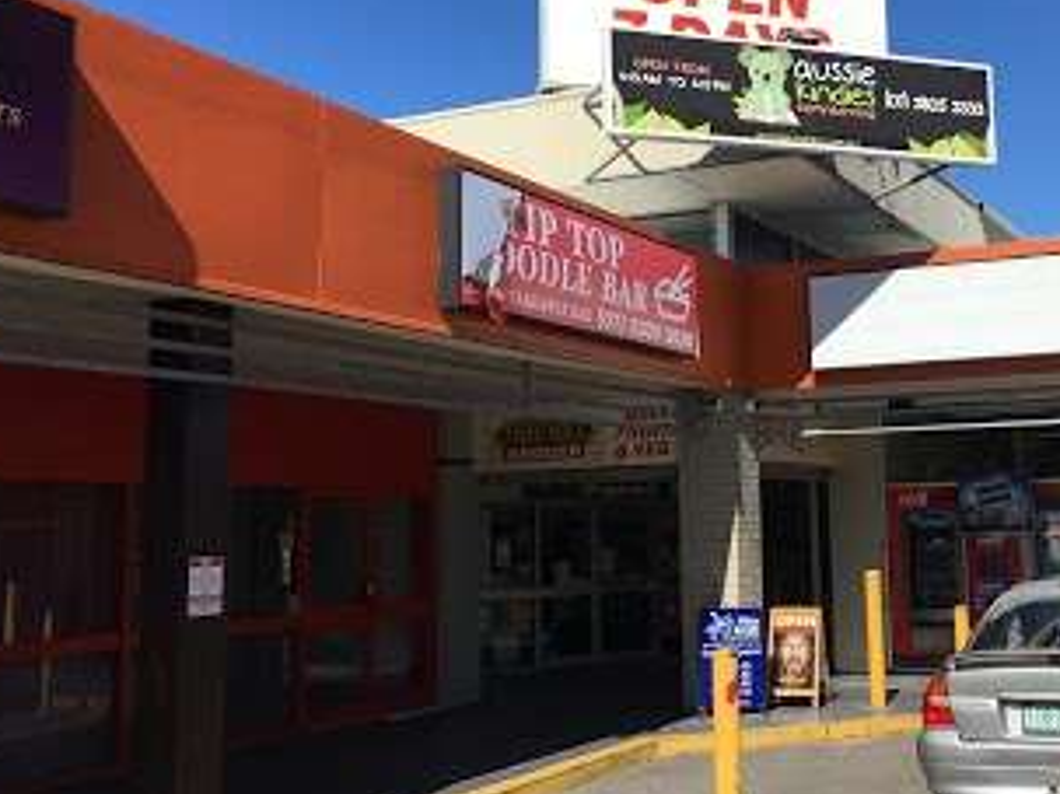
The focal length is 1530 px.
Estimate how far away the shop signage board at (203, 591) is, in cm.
886.7
